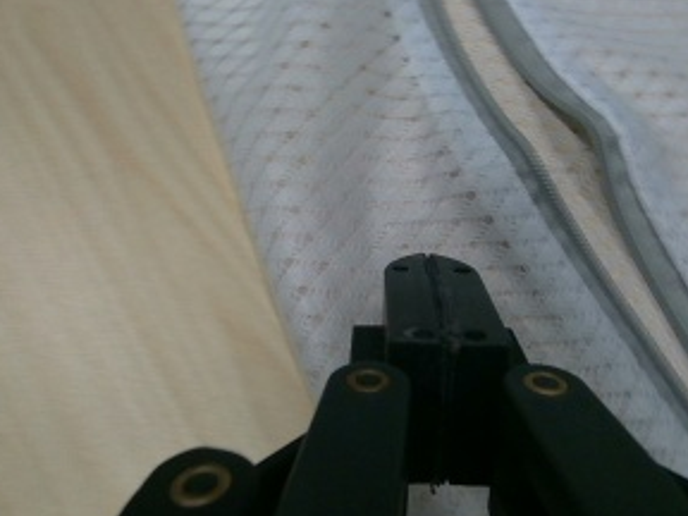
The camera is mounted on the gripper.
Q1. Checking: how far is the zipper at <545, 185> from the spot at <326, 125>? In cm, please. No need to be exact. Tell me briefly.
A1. Straight-line distance, the zipper at <545, 185> to the spot at <326, 125>: 5 cm.

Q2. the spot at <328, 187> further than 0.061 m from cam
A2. Yep.

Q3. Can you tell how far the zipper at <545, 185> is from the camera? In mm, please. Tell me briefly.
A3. The range from the camera to the zipper at <545, 185> is 117 mm.

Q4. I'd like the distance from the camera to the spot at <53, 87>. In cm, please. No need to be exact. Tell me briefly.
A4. Seen from the camera, the spot at <53, 87> lies at a depth of 13 cm.

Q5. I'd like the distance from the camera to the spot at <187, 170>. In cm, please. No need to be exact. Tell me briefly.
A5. Measured from the camera, the spot at <187, 170> is 13 cm away.

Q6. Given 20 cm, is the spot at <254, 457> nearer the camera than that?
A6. Yep.

